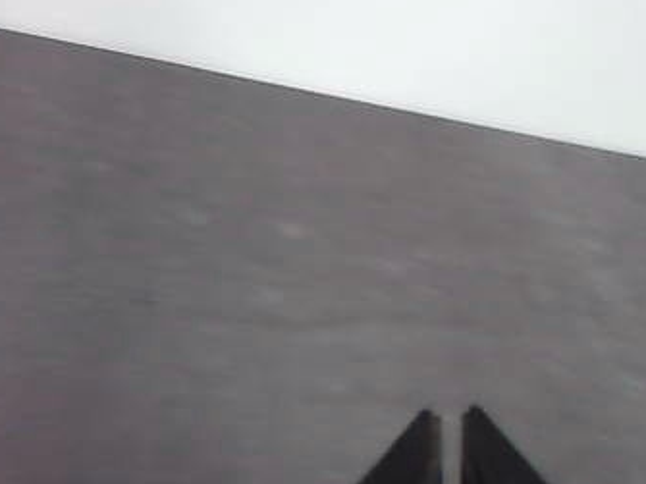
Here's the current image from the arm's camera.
**Range to the surface at (145, 328) (inches)? Roughly is fine.**
21 in.

**Tell me the distance from the viewpoint to the surface at (83, 24). Use inches. Roughly is fine.**
29 in.

**How much farther away does the surface at (558, 85) sit than the surface at (434, 232) (inches)? Roughly is fine.**
5 in.

